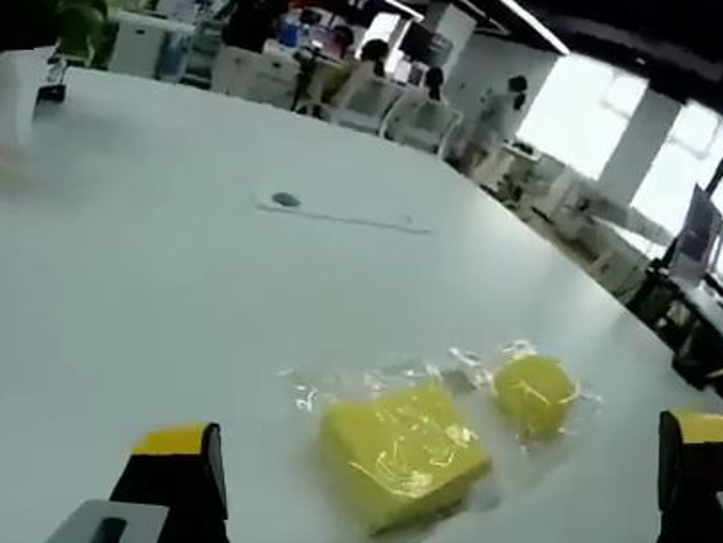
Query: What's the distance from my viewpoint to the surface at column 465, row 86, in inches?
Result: 245.6 in
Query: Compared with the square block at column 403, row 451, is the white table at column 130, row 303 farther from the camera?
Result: Yes
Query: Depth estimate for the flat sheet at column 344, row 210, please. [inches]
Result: 21.4 in
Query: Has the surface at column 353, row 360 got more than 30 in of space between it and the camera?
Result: No
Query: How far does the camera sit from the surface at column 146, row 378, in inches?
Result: 8.2 in
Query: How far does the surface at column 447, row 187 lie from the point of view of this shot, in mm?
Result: 915 mm
